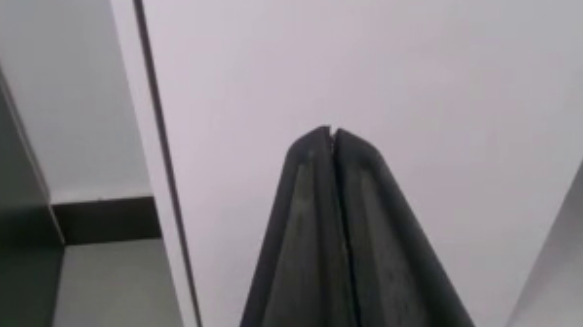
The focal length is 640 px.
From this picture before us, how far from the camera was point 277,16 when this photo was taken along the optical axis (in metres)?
0.283

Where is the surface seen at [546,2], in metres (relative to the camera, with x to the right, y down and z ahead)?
(0.117, -0.074, 0.300)

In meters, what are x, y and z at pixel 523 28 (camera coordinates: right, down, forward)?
(0.110, -0.064, 0.309)

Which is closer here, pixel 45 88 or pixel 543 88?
pixel 543 88

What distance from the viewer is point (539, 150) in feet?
1.231

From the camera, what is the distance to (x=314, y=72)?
30.8 cm

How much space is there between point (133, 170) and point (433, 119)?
1.496 ft

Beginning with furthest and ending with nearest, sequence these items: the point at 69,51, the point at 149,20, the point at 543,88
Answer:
1. the point at 69,51
2. the point at 543,88
3. the point at 149,20

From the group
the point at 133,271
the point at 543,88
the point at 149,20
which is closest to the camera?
the point at 149,20

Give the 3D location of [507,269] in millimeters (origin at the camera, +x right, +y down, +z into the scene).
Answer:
(154, 76, 462)

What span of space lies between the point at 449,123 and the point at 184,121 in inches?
5.52

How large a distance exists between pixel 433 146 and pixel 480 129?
0.027m

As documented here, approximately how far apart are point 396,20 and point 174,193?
0.150 m

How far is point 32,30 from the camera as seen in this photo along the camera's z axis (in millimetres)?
586

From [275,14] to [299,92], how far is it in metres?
0.046

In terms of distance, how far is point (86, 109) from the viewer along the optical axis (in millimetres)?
657

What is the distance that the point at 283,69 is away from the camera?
0.304 metres

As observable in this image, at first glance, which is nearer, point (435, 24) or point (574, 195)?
point (435, 24)

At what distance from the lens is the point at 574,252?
1.985 feet

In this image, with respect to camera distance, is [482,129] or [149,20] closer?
[149,20]

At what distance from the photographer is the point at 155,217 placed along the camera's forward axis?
0.766 meters

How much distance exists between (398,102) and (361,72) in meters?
0.030

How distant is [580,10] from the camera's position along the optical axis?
30.7cm
